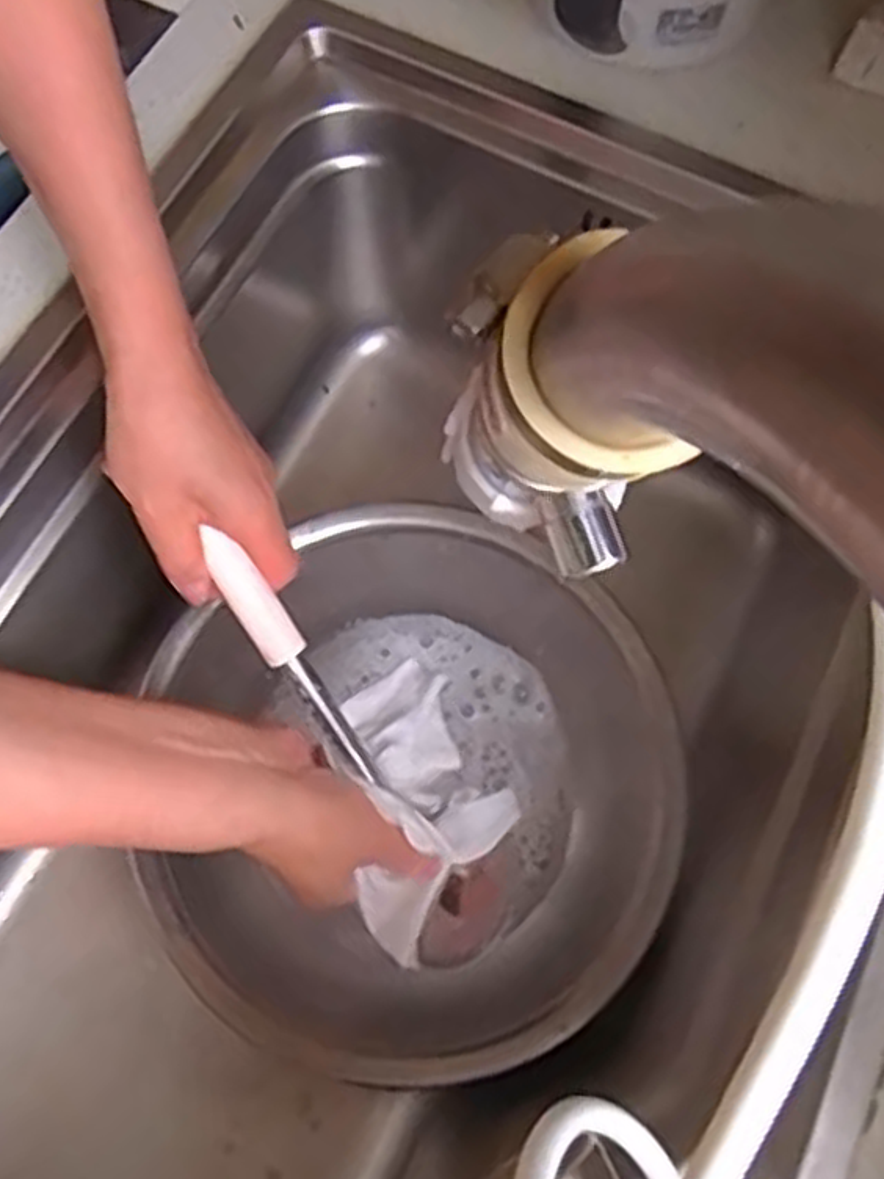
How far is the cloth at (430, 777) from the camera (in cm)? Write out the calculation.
Endpoints: (395, 667), (417, 966)
Actual size: about 14.3 cm
Size in pixels = sqrt((417 - 395)^2 + (966 - 667)^2) = 300 px
Focal length: about 1040 px
Depth = focal length * actual size / size in pixels = 1040 * 14.3 / 300 = 49.6 cm
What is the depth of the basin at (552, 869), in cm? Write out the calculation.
Endpoints: (408, 507), (408, 1087)
Actual size: about 31.3 cm
Size in pixels = 1087 - 507 = 580 px
Depth = focal length * actual size / size in pixels = 1040 * 31.3 / 580 = 56.1 cm
